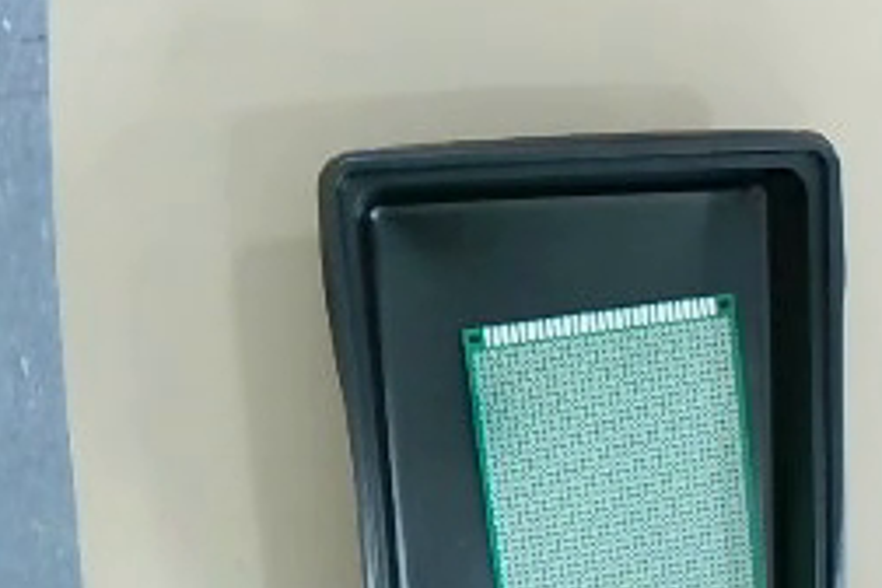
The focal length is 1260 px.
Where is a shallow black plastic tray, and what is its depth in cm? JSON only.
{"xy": [488, 229], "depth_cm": 34.3}
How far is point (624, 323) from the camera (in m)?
0.351
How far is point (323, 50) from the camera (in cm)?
33.4
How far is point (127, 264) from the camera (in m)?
0.338
